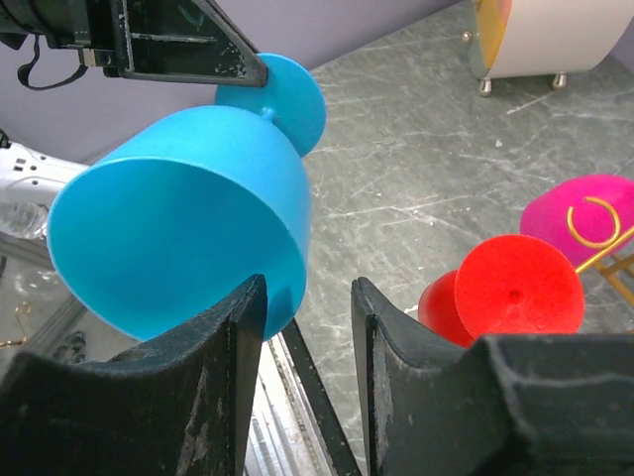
need distance the spot at pixel column 388, row 269 to the spot at pixel column 153, row 265
Give it in cm. Number only.
47.7
In terms of distance to the camera, which is greater: the spot at pixel column 388, row 269 or the spot at pixel column 18, row 270?
spot at pixel column 18, row 270
Give the range difference of the spot at pixel column 153, row 265 relative to the spot at pixel column 102, row 177. Give it in cm. Number only.
3.0
The spot at pixel column 318, row 375 and the spot at pixel column 102, row 177: distance? Give it in cm. Number only.
49.3
